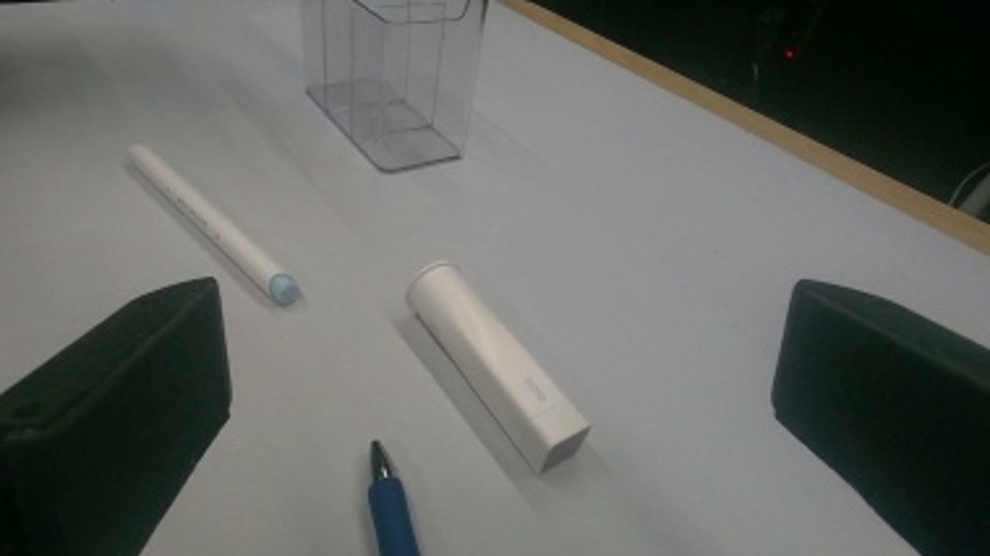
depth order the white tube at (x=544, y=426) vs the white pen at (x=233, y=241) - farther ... white pen
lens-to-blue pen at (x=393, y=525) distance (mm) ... 165
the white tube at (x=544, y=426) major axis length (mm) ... 89
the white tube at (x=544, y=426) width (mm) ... 23
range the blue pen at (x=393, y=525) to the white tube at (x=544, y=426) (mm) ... 57
